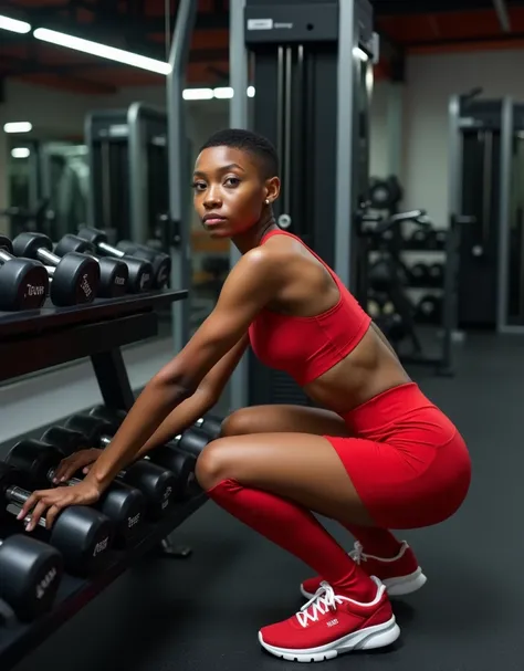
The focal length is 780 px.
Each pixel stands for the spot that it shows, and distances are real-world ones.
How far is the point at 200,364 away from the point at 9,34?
579cm

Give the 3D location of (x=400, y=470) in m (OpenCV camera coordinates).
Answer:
(0.29, 0.28, 1.65)

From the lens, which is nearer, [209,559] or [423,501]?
[423,501]

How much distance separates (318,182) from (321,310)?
64.7 inches

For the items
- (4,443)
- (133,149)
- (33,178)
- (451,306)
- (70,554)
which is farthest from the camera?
(33,178)

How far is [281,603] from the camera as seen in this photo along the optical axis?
1.99 m

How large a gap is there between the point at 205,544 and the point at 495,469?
131 centimetres

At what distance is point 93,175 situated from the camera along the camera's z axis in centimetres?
634

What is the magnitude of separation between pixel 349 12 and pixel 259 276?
179cm

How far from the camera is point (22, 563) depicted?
135cm

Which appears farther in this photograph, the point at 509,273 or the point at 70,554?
the point at 509,273

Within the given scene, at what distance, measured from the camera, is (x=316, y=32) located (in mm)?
3012

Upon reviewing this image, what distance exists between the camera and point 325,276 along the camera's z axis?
167 cm

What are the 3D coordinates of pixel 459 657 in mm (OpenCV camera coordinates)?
(436, 711, 1730)

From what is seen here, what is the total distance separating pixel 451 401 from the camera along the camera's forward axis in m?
4.27

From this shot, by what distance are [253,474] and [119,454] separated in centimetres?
29

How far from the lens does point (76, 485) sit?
63.0 inches

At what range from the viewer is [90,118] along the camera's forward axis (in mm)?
6309

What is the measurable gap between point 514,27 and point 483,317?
10.5 feet

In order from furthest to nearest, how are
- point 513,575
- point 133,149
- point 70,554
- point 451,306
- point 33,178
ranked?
point 33,178
point 133,149
point 451,306
point 513,575
point 70,554

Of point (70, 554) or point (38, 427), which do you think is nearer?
point (70, 554)

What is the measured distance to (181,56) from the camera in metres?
3.39

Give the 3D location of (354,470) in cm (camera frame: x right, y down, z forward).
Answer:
(19, 28, 165)
